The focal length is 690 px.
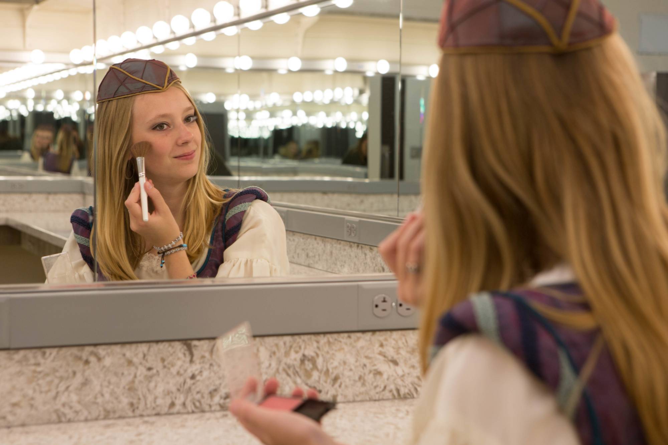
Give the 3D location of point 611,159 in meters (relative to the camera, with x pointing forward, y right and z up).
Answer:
(0.60, 0.24, 0.06)

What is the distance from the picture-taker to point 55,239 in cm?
138

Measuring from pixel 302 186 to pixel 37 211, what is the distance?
2.08ft

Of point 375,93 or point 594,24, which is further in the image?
point 375,93

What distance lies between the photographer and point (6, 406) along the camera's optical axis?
48.2 inches

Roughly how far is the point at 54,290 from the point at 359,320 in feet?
1.92

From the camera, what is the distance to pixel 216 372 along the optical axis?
1.31m

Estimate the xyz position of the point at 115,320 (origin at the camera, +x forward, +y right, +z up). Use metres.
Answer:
(1.26, -0.40, -0.18)

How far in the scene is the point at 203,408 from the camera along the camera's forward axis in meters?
1.31

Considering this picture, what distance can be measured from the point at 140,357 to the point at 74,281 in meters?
0.20

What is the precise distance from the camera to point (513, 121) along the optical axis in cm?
62

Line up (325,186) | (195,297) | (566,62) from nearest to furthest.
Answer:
1. (566,62)
2. (195,297)
3. (325,186)

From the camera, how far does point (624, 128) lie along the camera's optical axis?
608 millimetres

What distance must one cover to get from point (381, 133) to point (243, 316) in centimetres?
117

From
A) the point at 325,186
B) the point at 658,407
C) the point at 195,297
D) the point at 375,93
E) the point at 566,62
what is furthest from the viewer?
the point at 375,93

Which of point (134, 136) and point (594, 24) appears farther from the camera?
point (134, 136)

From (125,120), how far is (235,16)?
0.33 metres

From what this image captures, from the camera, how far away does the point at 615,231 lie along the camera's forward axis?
575mm

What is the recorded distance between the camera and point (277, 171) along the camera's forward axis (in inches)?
65.4

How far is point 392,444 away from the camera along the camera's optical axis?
1206mm

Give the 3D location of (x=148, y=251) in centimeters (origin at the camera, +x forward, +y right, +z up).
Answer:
(135, -36, -6)

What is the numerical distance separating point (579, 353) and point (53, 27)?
45.4 inches
